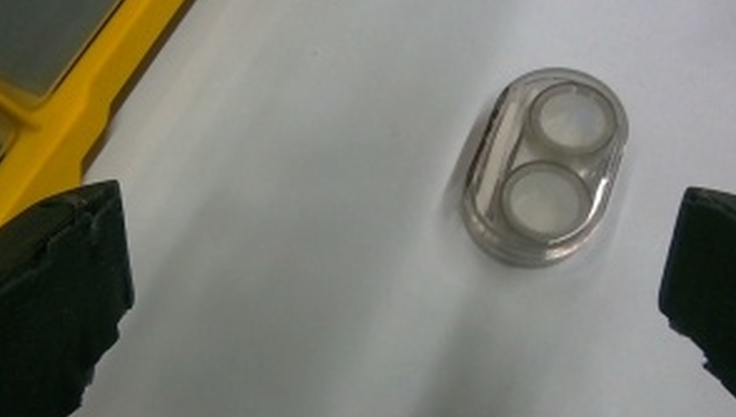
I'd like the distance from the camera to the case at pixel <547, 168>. 16.7 centimeters
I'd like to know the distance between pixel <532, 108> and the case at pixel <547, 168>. 2.1 centimeters
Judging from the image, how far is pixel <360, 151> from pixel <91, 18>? 11.0 centimeters
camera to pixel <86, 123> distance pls 19.3 centimeters
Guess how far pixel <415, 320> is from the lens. 17.2 centimeters
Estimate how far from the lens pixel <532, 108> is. 17.3 centimeters
